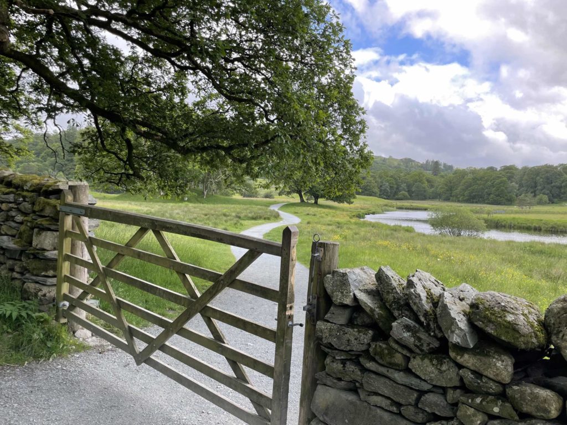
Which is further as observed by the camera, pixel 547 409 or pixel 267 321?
pixel 267 321

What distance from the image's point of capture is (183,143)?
9.88 metres

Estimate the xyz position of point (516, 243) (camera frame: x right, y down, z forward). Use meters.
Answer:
(16.31, 2.19, 25.12)

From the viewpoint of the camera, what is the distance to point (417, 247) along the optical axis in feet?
60.1

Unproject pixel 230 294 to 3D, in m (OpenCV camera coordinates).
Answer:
(-1.32, 2.01, 8.84)

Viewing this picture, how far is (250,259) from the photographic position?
10.0ft

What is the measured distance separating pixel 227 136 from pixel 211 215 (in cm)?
2169

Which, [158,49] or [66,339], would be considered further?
[158,49]

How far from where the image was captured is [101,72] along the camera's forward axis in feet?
29.9

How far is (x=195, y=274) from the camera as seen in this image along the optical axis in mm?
3561

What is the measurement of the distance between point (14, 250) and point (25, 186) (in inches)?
40.1

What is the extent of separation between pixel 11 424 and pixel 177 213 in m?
28.6

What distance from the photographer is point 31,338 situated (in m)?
4.66

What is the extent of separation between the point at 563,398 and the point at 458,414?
583 millimetres

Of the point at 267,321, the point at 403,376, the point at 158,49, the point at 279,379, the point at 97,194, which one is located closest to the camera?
the point at 403,376

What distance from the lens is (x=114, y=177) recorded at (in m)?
12.1

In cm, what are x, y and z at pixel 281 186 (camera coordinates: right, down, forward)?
(-6, -87, 1189)

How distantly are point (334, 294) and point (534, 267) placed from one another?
17170 millimetres

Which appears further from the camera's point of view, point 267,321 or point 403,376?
point 267,321

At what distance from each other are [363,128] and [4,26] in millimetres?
8547

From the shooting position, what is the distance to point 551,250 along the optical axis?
72.6 ft

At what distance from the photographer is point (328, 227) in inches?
1147

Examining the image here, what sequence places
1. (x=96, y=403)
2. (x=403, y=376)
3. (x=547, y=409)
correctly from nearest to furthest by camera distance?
(x=547, y=409) → (x=403, y=376) → (x=96, y=403)
